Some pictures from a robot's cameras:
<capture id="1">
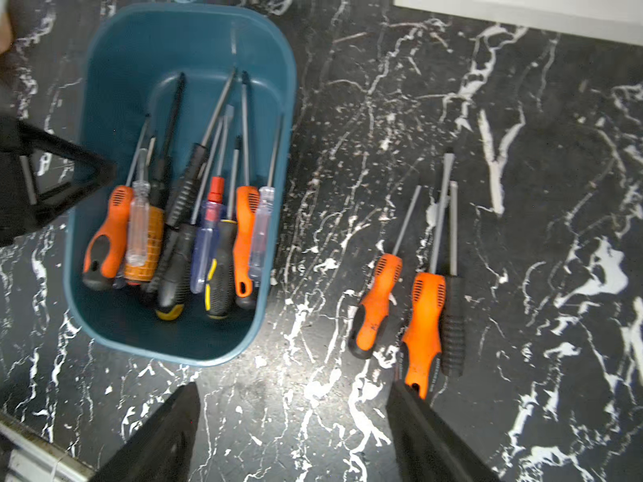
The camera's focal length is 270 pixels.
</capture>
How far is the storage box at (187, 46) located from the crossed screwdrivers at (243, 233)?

~163 mm

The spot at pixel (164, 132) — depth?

~251 mm

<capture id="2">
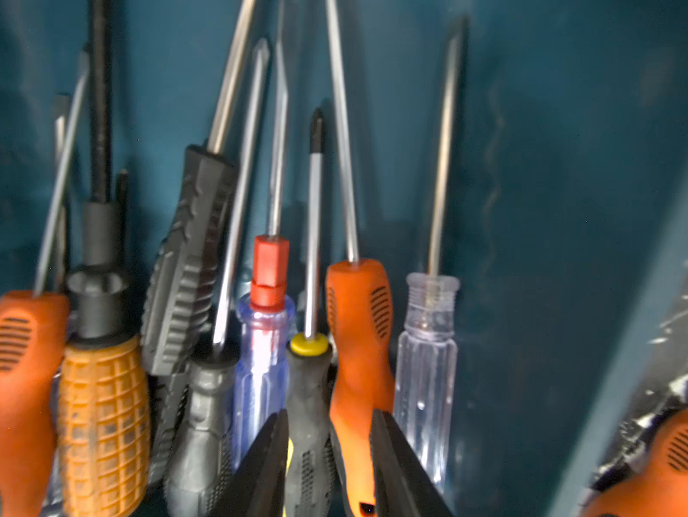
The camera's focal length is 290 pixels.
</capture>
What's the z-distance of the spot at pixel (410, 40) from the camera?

~89 mm

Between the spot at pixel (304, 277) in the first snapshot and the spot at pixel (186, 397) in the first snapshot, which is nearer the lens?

the spot at pixel (186, 397) in the first snapshot

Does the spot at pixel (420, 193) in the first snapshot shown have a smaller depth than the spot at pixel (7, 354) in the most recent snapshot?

no

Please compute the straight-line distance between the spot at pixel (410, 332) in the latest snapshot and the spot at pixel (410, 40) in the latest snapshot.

~86 mm

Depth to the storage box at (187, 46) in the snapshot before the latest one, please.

~229 mm

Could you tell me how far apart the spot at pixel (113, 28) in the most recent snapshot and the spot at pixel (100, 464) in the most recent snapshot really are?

~134 mm

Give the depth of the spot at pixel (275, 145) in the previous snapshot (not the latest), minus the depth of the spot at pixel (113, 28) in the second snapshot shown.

163 mm

